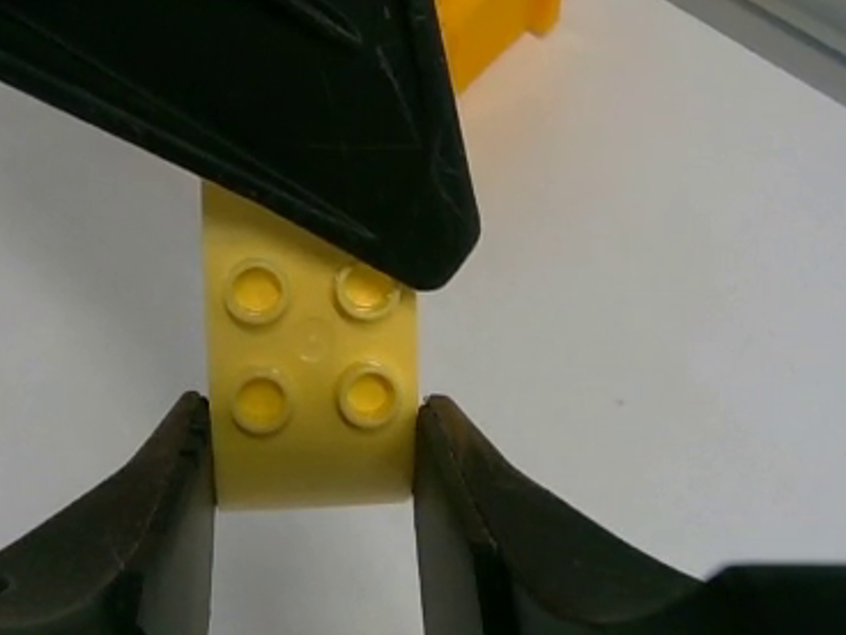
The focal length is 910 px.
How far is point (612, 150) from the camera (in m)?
0.399
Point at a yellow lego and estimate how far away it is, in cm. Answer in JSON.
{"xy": [311, 330], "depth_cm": 13.3}
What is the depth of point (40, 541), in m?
0.088
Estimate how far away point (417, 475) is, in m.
0.136
